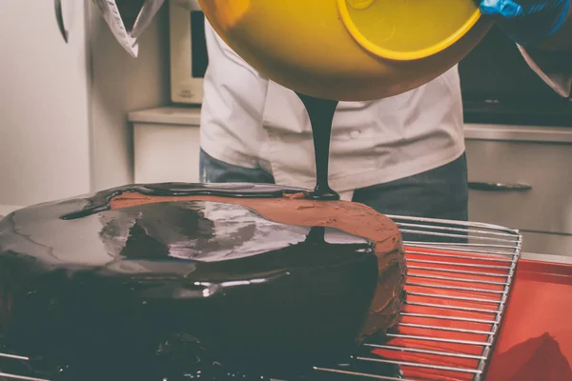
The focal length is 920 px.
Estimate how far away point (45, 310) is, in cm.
90.8
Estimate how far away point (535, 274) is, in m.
1.144
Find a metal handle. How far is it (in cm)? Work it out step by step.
Position in the image: (498, 187)
Endpoints: (469, 186), (531, 188)
Span in pixels = sqrt((531 - 469)^2 + (188 - 186)^2) = 62 px
Actual span ≈ 13.5 cm
Depth = focal length * actual span / span in pixels = 920 * 13.5 / 62 = 200.3 cm
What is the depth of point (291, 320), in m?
0.898
